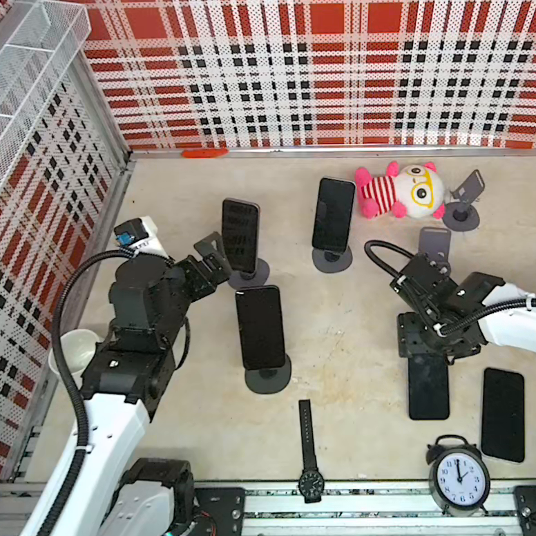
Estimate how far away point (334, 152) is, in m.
1.291
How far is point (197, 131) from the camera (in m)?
1.243
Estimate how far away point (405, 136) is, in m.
1.276
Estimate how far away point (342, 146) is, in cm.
128.1
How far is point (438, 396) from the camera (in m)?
0.838
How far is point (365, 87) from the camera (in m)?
1.163
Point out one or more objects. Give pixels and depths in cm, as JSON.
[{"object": "black phone", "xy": [502, 395], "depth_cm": 85.5}, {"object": "grey phone stand", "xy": [259, 379], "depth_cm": 88.3}, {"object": "grey phone stand", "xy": [325, 260], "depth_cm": 103.8}, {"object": "black phone", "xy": [335, 202], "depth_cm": 94.6}, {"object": "pink striped plush toy", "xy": [417, 190], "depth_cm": 105.8}, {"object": "black phone", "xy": [241, 219], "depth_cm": 92.4}]
